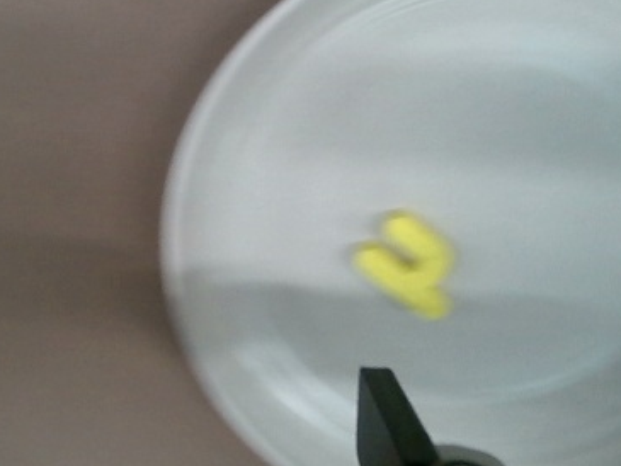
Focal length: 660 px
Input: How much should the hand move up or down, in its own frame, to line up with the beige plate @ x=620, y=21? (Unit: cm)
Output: 9.1cm up
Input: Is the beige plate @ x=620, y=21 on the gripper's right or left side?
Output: Right
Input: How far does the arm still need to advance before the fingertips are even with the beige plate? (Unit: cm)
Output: Around 3.0cm
